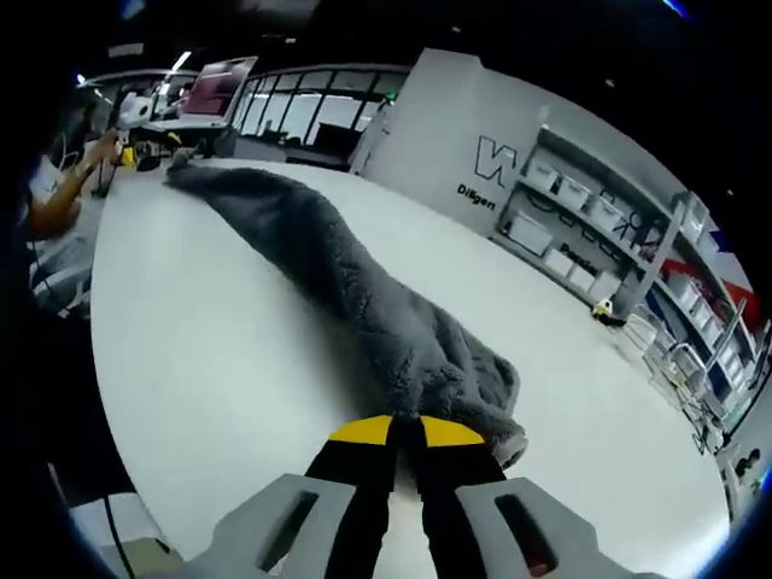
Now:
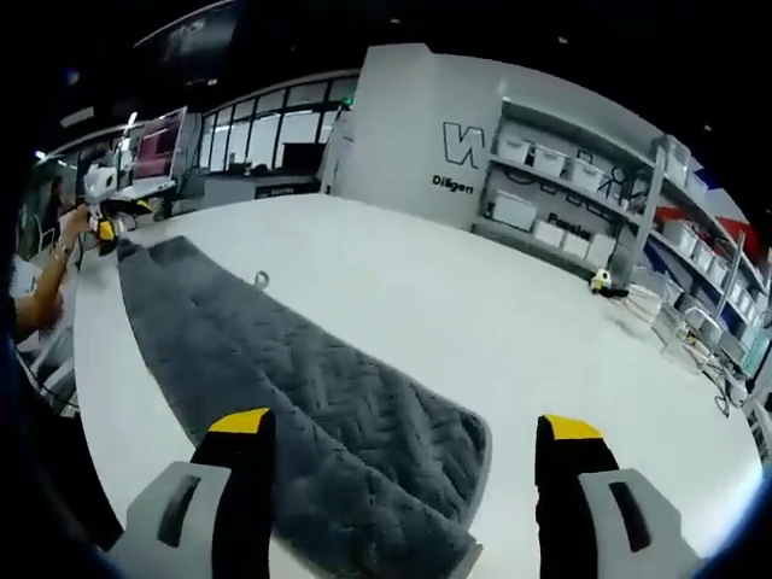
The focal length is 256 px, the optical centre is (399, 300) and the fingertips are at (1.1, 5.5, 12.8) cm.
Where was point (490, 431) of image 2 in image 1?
[516, 374]
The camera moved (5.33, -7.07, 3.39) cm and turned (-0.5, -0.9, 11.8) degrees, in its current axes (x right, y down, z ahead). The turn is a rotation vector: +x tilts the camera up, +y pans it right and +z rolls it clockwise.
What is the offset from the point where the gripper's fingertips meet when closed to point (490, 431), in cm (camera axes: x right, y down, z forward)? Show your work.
Same point in image 1: (516, 374)
Lens distortion: too large to triangulate
Depth by eye: about 19.7 cm
Right of the camera: about 8.1 cm
Down from the camera: about 11.7 cm
Offset = (right, down, depth) - fingertips = (8.1, 11.7, 19.7) - (1.1, 5.5, 12.8) = (7.0, 6.2, 6.9) cm
Between the fingers? no
